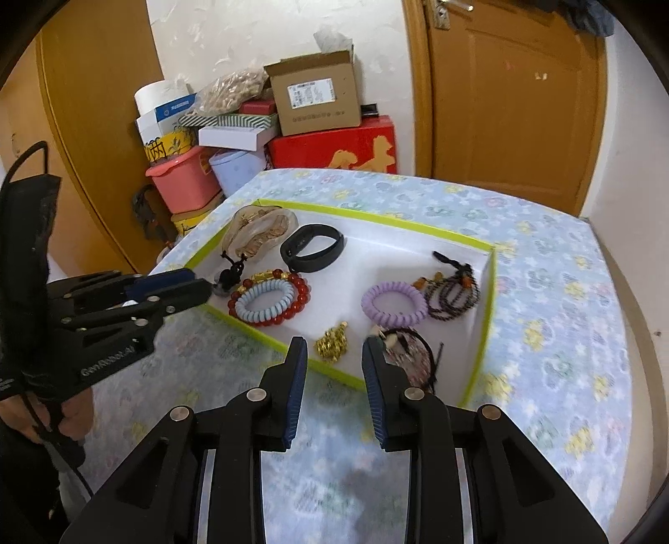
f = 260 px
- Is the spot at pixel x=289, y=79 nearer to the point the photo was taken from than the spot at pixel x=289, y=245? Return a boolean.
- False
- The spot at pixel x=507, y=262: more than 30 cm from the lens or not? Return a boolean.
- False
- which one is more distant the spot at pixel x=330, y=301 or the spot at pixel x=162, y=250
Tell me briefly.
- Looks like the spot at pixel x=162, y=250.
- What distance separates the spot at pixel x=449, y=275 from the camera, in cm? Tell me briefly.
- It's about 21.6 cm away.
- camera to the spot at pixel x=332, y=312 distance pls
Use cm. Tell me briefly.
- The camera is 21.3 cm from the spot at pixel x=332, y=312.
